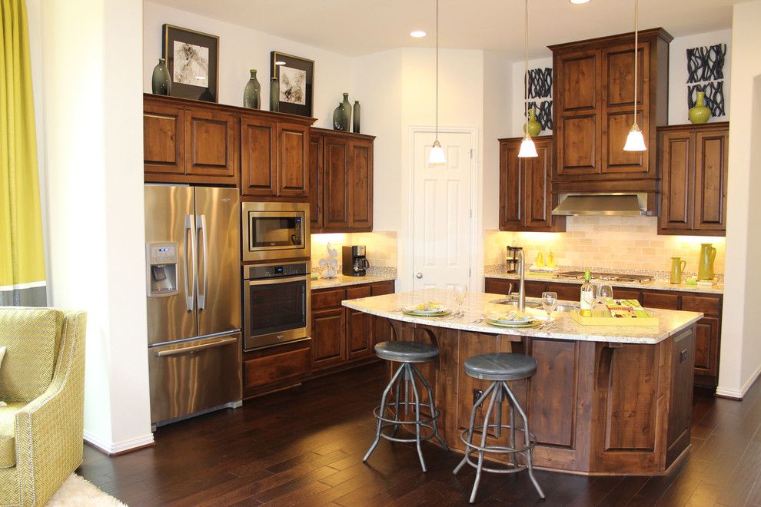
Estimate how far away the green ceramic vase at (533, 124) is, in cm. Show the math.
Edges: (528, 109), (538, 135)
Real size ≈ 30.9 cm
Size in the image = √((538 - 528)² + (135 - 109)²) = 28 px
Focal length ≈ 620 px
Distance = focal length × real size / size in the image = 620 × 30.9 / 28 = 684.2 cm
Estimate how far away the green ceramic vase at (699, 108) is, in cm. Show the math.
Edges: (700, 91), (700, 124)
Real size ≈ 30.9 cm
Size in the image = 124 - 91 = 33 px
Distance = focal length × real size / size in the image = 620 × 30.9 / 33 = 580.5 cm
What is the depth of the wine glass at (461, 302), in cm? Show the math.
Edges: (460, 284), (462, 317)
Real size ≈ 21.9 cm
Size in the image = √((462 - 460)² + (317 - 284)²) = 33 px
Distance = focal length × real size / size in the image = 620 × 21.9 / 33 = 411.5 cm
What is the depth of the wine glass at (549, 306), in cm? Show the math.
Edges: (549, 291), (549, 320)
Real size ≈ 18.3 cm
Size in the image = 320 - 291 = 29 px
Distance = focal length × real size / size in the image = 620 × 18.3 / 29 = 391.2 cm
